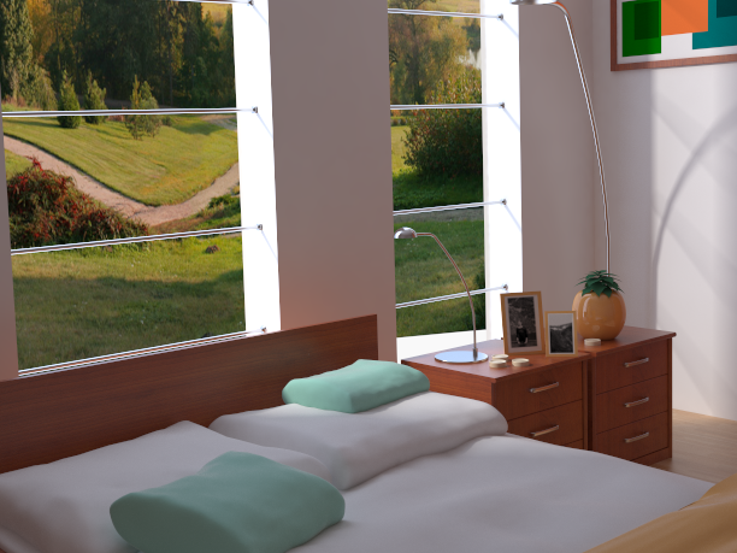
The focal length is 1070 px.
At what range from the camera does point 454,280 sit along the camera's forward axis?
6.16 meters

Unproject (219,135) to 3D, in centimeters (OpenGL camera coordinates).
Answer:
(-77, 73, -550)

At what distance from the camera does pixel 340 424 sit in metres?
2.68

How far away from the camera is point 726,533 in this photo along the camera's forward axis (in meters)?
2.11

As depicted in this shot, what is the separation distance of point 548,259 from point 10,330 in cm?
226

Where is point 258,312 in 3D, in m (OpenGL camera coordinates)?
(-0.36, -0.12, -3.49)

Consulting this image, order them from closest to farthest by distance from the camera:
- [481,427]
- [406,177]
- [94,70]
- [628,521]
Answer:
[628,521] → [481,427] → [94,70] → [406,177]

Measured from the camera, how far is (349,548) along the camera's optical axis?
6.88 ft

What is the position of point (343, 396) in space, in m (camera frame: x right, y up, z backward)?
(-0.07, -0.31, -2.80)

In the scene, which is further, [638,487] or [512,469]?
[512,469]

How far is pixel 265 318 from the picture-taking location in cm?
346

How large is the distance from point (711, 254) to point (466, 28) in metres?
2.41

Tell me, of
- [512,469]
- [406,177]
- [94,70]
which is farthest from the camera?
[406,177]

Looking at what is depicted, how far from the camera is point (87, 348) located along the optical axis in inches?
205

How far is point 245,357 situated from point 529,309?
92 cm

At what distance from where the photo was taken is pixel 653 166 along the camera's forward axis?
426 cm

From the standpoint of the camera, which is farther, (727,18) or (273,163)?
(727,18)

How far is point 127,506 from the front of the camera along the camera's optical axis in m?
2.03

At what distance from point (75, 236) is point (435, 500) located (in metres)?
3.22

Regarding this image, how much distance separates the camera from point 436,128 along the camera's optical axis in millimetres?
6021

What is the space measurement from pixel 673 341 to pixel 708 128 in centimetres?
84

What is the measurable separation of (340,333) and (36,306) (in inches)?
92.3
